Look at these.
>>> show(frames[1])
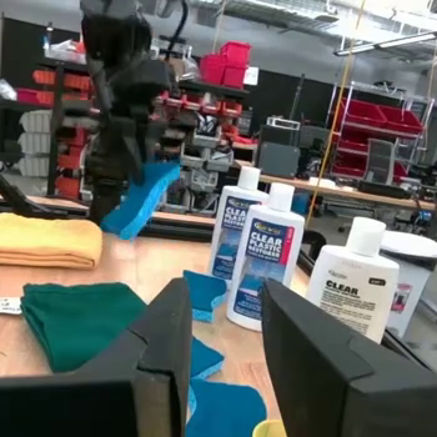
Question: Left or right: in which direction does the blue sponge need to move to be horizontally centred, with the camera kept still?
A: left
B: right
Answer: B

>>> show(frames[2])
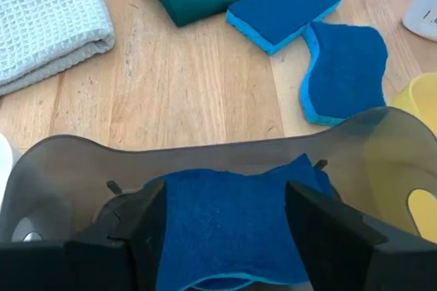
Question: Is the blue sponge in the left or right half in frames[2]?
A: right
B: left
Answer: A

